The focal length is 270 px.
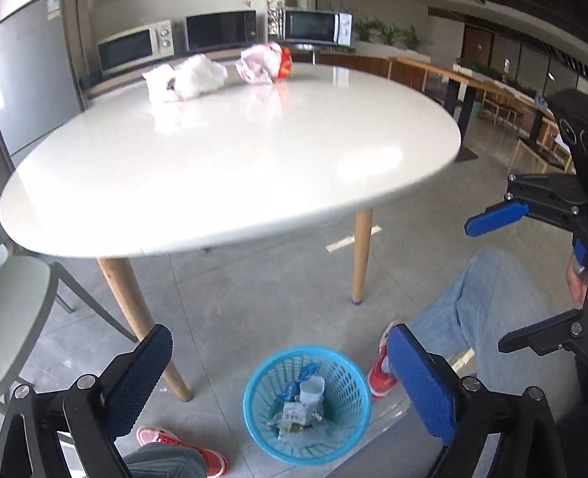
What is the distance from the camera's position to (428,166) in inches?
7.53

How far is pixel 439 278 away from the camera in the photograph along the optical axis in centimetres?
102.8

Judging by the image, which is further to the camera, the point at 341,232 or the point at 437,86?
the point at 437,86

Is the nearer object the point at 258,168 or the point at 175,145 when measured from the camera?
the point at 258,168

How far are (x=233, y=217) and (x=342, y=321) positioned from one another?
83.4 cm

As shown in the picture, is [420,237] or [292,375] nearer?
[292,375]

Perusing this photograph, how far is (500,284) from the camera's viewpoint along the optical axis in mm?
321

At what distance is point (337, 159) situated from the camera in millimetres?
191

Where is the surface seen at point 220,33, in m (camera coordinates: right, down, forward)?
(-0.417, -1.249, 1.217)

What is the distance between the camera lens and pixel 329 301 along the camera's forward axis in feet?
3.130

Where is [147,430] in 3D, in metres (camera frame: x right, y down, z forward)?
(-0.412, 0.542, 0.530)

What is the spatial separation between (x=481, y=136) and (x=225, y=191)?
376.0 centimetres

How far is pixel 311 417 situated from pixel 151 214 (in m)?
0.679

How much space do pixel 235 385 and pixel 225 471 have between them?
280 mm

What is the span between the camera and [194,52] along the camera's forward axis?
4.084ft

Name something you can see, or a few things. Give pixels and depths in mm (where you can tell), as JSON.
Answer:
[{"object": "floor", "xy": [274, 297], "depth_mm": 962}, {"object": "bags", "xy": [192, 77], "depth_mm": 322}, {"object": "basket", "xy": [257, 406], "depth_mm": 512}, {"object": "table", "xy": [230, 158], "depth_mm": 191}, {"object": "chair", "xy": [9, 310]}]

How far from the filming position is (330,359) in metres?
0.563

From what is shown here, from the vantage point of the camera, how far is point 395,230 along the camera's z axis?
1.245 metres
